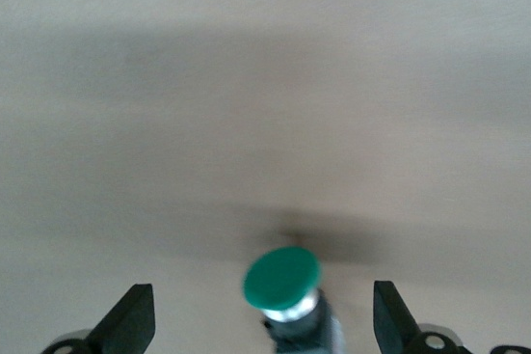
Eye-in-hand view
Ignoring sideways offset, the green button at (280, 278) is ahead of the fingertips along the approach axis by 1.2 centimetres.
